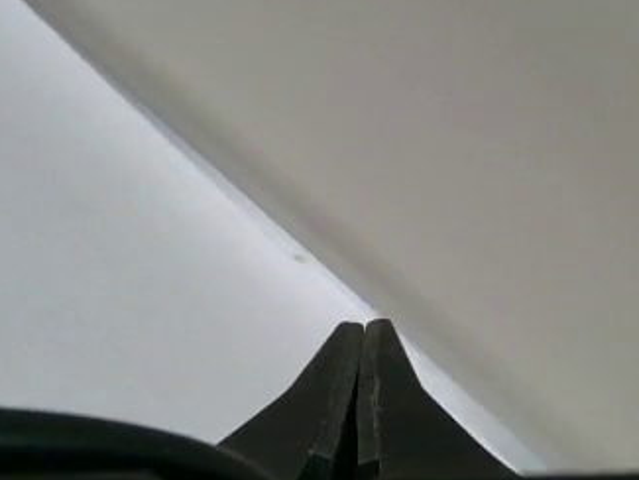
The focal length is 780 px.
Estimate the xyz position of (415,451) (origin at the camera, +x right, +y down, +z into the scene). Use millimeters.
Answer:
(11, 23, 84)

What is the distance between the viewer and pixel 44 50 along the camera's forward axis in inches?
20.74

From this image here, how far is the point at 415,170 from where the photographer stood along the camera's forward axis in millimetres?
477

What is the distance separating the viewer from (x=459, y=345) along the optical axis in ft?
1.888

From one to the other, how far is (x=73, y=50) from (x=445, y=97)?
10.43 inches

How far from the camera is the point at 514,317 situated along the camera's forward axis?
524 mm

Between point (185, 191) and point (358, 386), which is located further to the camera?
point (185, 191)

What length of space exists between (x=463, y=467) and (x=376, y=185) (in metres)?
0.430

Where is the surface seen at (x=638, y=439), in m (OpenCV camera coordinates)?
(0.233, 0.146, 0.548)

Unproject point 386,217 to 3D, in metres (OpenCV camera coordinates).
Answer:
(0.046, -0.015, 0.521)

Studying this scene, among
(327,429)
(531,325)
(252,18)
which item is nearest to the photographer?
(327,429)

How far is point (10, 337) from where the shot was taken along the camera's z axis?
452 millimetres

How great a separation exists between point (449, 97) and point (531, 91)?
48 millimetres

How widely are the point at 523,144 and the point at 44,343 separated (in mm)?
294

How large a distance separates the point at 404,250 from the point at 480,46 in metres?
0.178

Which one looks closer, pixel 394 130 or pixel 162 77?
pixel 394 130

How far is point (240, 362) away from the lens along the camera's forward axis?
0.515 m

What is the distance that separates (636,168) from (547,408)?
0.801 ft

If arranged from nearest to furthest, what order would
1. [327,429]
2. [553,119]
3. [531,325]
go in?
[327,429]
[553,119]
[531,325]

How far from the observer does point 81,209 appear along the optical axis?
500 millimetres

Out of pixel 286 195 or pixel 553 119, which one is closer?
pixel 553 119

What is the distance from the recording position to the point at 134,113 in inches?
21.38

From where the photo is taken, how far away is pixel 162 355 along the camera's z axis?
490mm
